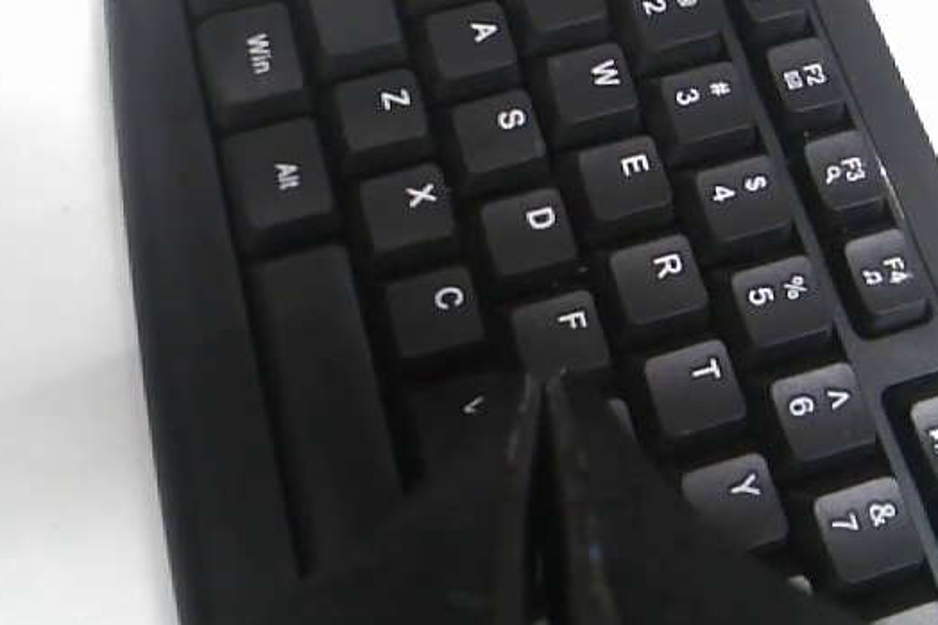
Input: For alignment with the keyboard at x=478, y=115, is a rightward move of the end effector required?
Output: No
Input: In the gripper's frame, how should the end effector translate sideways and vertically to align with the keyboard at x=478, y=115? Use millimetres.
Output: Left 10 mm, up 39 mm
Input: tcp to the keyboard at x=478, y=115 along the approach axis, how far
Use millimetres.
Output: 55 mm
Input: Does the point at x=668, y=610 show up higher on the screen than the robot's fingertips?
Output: No
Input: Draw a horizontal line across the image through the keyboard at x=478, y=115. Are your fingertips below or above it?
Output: Below
